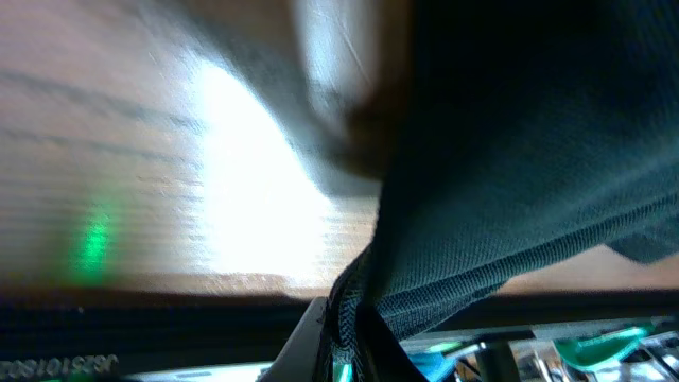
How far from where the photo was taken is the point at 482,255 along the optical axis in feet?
0.319

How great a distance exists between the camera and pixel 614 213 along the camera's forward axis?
0.104 meters

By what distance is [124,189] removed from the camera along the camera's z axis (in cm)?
8.8

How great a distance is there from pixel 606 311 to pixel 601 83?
0.249 meters

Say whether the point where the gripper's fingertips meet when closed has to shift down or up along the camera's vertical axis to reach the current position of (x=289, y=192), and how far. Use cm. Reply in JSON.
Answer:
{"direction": "up", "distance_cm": 3.3}

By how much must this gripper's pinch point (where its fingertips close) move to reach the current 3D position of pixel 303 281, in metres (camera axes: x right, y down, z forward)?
(-0.017, 0.007, 0.062)

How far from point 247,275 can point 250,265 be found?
0.010m

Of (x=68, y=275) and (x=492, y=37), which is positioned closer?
(x=492, y=37)

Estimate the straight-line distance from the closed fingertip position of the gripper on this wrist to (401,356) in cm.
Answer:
3.5

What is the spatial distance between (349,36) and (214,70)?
0.99 inches

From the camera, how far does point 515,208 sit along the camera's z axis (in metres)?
0.091

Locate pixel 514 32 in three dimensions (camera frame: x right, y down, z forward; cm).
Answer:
(3.3, -3.0, 6.5)

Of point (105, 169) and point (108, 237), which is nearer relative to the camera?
point (105, 169)

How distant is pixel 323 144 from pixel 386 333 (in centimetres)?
4.5

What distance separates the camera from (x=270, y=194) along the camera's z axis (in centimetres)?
9.7

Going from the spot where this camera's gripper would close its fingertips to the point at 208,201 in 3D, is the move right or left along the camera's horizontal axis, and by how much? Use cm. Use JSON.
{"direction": "left", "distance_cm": 3.6}

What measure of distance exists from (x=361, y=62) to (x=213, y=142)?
3.8 cm

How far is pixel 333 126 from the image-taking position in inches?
3.09

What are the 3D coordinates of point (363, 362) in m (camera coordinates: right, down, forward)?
(0.004, 0.034, 0.068)

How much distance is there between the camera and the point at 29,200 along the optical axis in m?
0.086

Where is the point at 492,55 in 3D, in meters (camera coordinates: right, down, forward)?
(0.030, -0.027, 0.068)

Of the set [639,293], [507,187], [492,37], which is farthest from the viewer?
[639,293]

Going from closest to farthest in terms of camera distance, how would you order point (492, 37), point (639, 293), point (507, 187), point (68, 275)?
1. point (492, 37)
2. point (507, 187)
3. point (68, 275)
4. point (639, 293)

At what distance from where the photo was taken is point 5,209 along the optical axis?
0.088 metres

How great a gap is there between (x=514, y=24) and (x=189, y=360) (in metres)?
0.174

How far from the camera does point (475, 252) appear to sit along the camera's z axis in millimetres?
96
